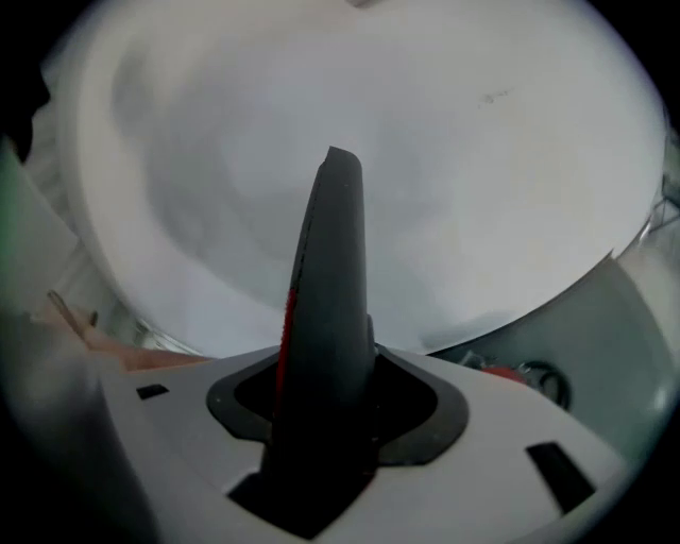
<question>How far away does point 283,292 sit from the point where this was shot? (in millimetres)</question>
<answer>Approximately 471 millimetres.</answer>
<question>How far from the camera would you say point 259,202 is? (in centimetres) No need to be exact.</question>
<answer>28 centimetres.</answer>
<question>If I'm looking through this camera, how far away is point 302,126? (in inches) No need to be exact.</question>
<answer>Approximately 7 inches.</answer>
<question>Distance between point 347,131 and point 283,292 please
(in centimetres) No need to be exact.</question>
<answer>About 43 centimetres, straight-line.</answer>
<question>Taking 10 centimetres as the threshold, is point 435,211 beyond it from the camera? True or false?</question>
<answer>true</answer>
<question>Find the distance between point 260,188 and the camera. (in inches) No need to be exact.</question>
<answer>10 inches, roughly.</answer>
